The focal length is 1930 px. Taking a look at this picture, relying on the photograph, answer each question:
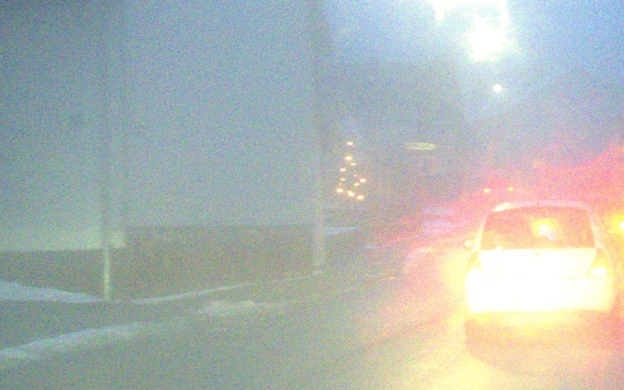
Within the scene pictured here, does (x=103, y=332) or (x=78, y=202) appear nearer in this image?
(x=103, y=332)

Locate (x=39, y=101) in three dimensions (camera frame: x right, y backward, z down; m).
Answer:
(-4.02, -28.60, -1.37)

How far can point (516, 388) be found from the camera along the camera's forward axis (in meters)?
19.1

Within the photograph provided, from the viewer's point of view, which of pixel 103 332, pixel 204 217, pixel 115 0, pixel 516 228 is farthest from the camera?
pixel 204 217

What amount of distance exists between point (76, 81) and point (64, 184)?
1.50 m

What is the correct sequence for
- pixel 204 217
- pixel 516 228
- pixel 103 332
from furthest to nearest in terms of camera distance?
pixel 204 217
pixel 103 332
pixel 516 228

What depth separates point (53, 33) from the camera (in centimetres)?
2848

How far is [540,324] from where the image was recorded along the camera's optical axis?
1907 cm

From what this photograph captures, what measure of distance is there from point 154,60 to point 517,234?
1051 centimetres

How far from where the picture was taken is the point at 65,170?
2833cm

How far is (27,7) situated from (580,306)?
40.2 ft

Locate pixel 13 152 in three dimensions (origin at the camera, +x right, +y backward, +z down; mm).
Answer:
(-4408, -28661, -628)

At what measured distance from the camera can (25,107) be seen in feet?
93.9

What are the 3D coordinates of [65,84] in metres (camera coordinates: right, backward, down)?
(-3.61, -28.41, -1.62)

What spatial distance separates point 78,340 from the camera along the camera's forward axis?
2010 centimetres

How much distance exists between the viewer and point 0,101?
2867 centimetres

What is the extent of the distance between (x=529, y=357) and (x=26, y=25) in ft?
40.0

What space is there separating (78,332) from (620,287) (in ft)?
18.7

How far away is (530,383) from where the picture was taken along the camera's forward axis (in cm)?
1911

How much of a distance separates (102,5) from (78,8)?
0.40m

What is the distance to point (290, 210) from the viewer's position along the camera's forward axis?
3369cm

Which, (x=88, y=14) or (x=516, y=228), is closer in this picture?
(x=516, y=228)

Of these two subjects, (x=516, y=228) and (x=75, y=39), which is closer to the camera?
(x=516, y=228)
